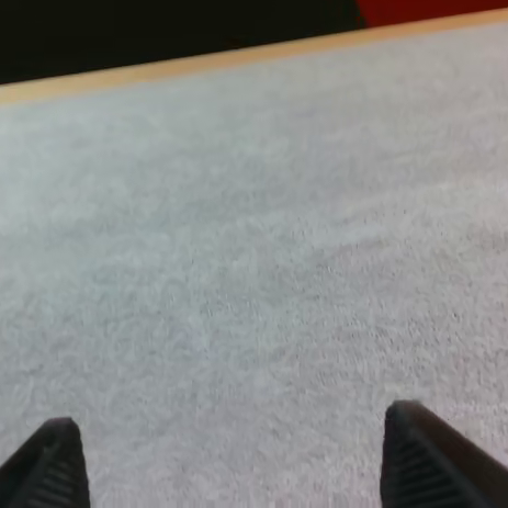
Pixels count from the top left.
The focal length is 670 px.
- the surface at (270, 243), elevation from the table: 0.0 inches.
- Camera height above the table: 12.5 inches.
